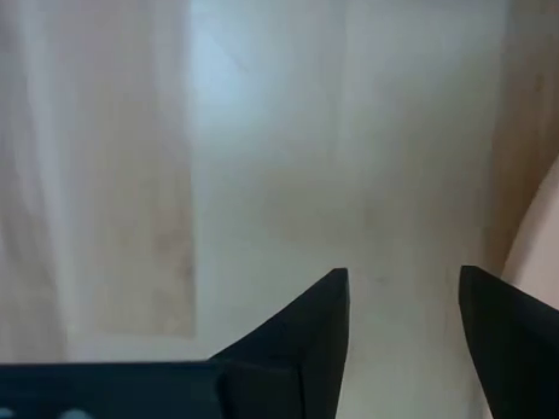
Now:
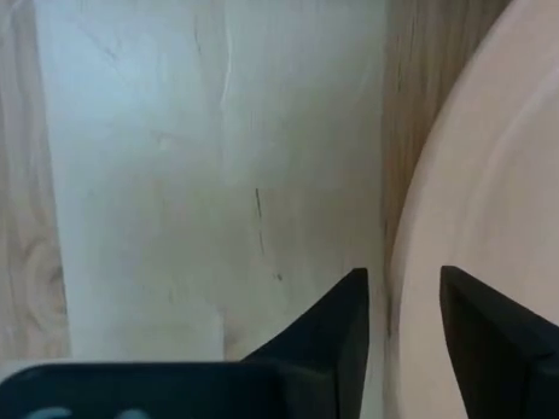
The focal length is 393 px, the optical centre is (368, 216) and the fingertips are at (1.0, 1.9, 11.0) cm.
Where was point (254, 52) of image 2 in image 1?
[371, 60]
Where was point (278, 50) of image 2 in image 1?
[394, 57]
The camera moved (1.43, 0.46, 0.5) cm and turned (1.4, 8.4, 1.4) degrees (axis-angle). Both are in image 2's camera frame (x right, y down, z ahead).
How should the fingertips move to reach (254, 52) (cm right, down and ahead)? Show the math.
In image 1: (371, 60)
Lens distortion: small
Corrected for the turn = (371, 60) rotated by (-1.4, -8.4, -1.4) degrees = (310, 70)
Shift in x = 310 - 254 = 56 px
Pixels from centre = 310 - 368 = -58 px
Depth = (focal length · move right - pixels from centre · move ahead) / shift = (393 · 1.43 - (-58) · 0.5) / 56 = (561.99 - (-29)) / 56 = 590.99 / 56 = 10.6 cm
Right of the camera = (x - centre x) · depth / focal length = (254 - 368) · 10.6 / 393 = -3.1 cm
Down from the camera = (y - centre y) · depth / focal length = (52 - 216) · 10.6 / 393 = -4.4 cm
Offset = (right, down, depth) - fingertips = (-3.1, -4.4, 10.6) - (1.0, 1.9, 11.0) = (-4.1, -6.3, -0.4) cm
If I closed now, would that point be between the fingertips? no
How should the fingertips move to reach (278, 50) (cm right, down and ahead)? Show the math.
In image 1: (394, 57)
Lens distortion: small
Corrected for the turn = (394, 57) rotated by (-1.4, -8.4, -1.4) degrees = (333, 68)
Shift in x = 333 - 278 = 55 px
Pixels from centre = 333 - 368 = -35 px
Depth = (focal length · move right - pixels from centre · move ahead) / shift = (393 · 1.43 - (-35) · 0.5) / 55 = (561.99 - (-17.5)) / 55 = 579.49 / 55 = 10.5 cm
Right of the camera = (x - centre x) · depth / focal length = (278 - 368) · 10.5 / 393 = -2.4 cm
Down from the camera = (y - centre y) · depth / focal length = (50 - 216) · 10.5 / 393 = -4.4 cm
Offset = (right, down, depth) - fingertips = (-2.4, -4.4, 10.5) - (1.0, 1.9, 11.0) = (-3.4, -6.3, -0.5) cm
If I closed now, would that point be between the fingertips? no
